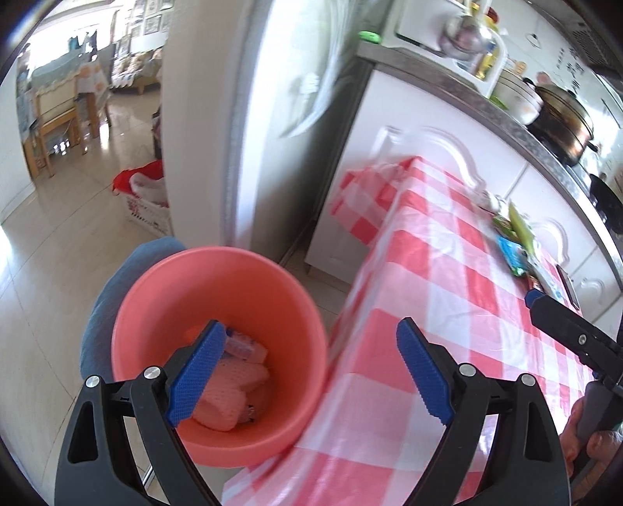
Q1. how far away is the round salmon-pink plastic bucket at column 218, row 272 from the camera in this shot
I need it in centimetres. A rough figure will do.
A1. about 27 cm

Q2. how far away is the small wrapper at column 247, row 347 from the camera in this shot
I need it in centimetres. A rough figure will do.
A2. about 35 cm

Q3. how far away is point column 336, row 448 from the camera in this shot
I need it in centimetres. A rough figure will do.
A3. about 11 cm

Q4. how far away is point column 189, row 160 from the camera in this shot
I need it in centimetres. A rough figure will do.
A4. about 34 cm

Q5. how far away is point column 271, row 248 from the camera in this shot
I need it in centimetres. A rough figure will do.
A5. about 72 cm

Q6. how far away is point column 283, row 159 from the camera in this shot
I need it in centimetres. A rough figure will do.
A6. about 48 cm

